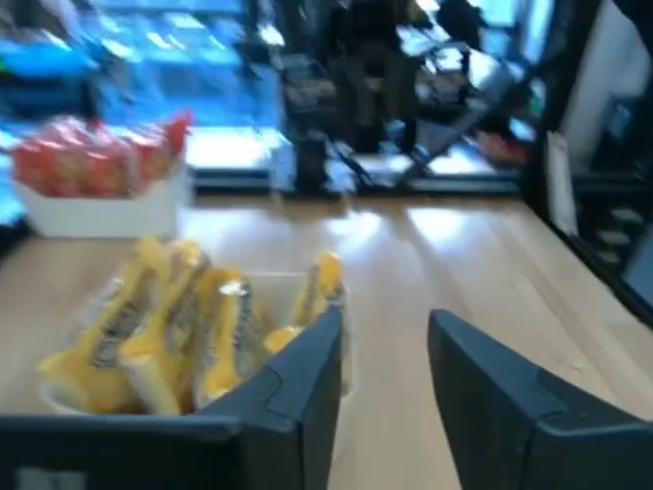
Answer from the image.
The range from the camera to point column 188, row 161 is 62.3 cm.
Measured from the camera, point column 283, row 300 is 36.8 cm away.
Point column 248, row 264 lies at roughly 53.2 cm from the camera.
From where the picture was taken, point column 290, row 78 is about 42.4 cm away.
The estimated depth of point column 208, row 206 from the camera is 65.5 cm.
In this image, the depth of point column 102, row 83 is roughly 198.2 cm.
The estimated distance from point column 283, row 300 to point column 248, row 264 is 17.5 cm.
